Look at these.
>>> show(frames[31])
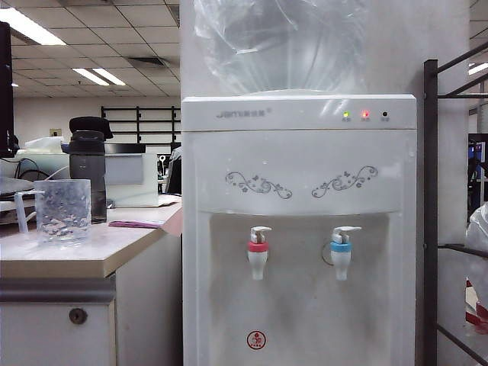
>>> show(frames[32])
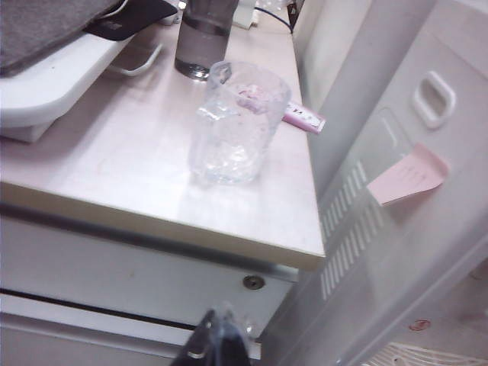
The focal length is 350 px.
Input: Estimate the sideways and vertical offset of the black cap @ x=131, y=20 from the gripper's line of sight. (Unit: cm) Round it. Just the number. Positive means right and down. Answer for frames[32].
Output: [-14, -5]
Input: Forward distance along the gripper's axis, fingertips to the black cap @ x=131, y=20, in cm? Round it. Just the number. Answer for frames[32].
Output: 41
